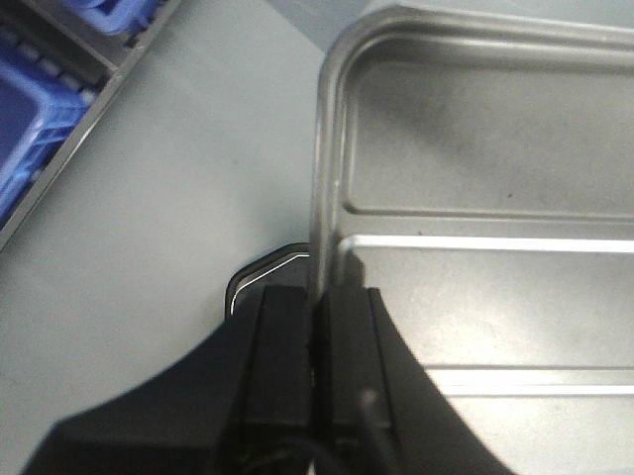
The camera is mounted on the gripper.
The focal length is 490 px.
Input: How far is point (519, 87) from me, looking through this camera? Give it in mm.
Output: 131 millimeters
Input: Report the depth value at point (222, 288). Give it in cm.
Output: 102.0 centimeters
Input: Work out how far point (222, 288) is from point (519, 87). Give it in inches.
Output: 36.9 inches
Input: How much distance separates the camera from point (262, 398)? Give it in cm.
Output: 7.9 centimeters
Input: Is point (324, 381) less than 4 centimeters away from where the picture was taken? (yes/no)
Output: no
